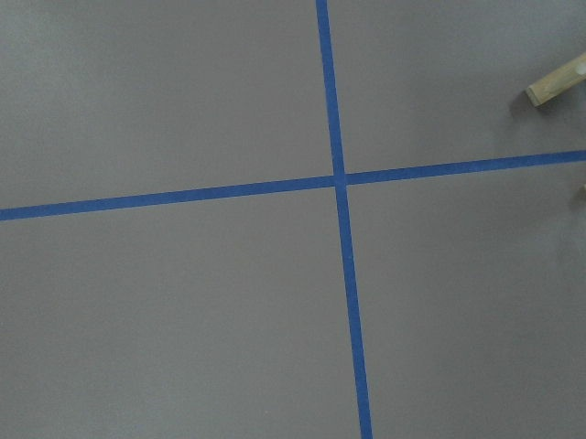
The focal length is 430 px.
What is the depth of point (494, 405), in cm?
37.3
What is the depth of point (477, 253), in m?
0.376
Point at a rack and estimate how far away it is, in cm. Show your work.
Location: (557, 81)
Endpoints: (554, 71), (565, 90)
Size in the image = sqrt((565 - 554)^2 + (90 - 71)^2) = 22 px
Real size: about 1.8 cm
Distance from the camera = focal length * real size / size in the image = 430 * 1.8 / 22 = 35.2 cm
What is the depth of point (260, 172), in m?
0.379
